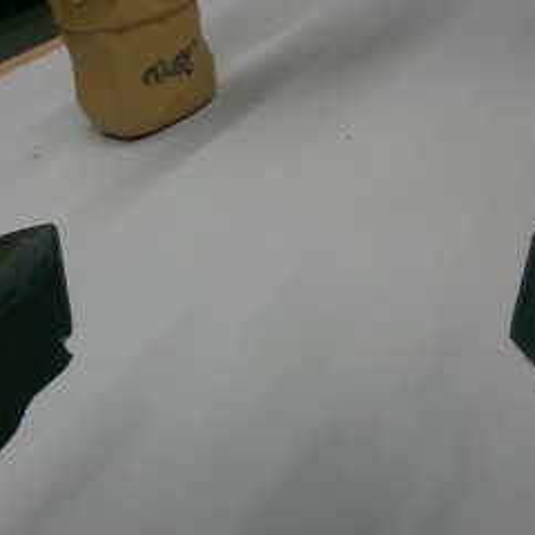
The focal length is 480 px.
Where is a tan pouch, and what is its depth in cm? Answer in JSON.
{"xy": [139, 52], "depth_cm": 24.8}
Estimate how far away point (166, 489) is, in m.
0.133
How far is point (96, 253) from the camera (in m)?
0.211
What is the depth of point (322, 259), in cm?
18.8
